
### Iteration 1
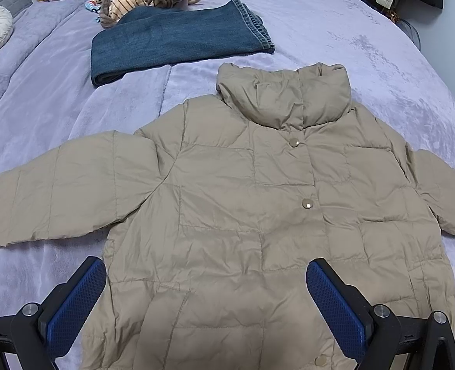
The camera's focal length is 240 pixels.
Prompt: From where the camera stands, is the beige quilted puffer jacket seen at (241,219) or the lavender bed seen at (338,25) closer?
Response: The beige quilted puffer jacket.


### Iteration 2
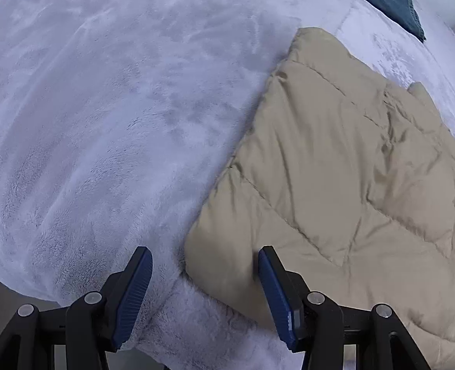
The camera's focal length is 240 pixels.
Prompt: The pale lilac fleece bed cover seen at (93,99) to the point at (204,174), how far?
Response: Around 115 millimetres.

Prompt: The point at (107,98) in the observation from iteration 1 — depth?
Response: Around 413 millimetres.

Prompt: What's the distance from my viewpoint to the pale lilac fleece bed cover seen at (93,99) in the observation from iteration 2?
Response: Around 169 millimetres.

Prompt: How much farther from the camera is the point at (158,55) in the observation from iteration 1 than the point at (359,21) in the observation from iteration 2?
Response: 119 millimetres.

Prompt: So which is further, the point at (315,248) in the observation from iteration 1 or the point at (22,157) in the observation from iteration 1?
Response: The point at (22,157) in the observation from iteration 1.

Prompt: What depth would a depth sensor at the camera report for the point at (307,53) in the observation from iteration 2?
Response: Around 200 millimetres.

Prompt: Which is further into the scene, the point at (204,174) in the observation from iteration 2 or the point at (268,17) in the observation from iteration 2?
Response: The point at (268,17) in the observation from iteration 2.

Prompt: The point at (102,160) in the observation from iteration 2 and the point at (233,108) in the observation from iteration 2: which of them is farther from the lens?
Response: The point at (233,108) in the observation from iteration 2.

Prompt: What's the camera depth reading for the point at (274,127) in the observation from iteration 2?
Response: Around 169 millimetres.

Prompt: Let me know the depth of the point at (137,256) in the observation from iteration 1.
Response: Around 266 millimetres.

